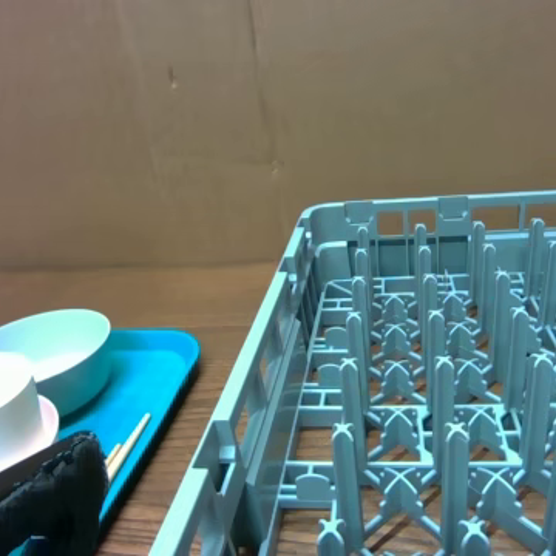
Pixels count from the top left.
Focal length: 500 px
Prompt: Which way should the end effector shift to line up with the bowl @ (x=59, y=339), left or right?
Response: Left.

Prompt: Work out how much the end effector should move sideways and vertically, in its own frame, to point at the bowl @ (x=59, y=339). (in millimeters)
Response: Left: 260 mm / down: 171 mm.

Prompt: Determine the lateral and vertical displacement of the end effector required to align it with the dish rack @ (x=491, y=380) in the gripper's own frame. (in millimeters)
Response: Right: 115 mm / down: 164 mm.

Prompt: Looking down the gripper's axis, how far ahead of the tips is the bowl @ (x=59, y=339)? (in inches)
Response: 12.5 in.

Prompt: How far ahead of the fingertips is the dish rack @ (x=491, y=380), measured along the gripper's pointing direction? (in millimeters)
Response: 248 mm.

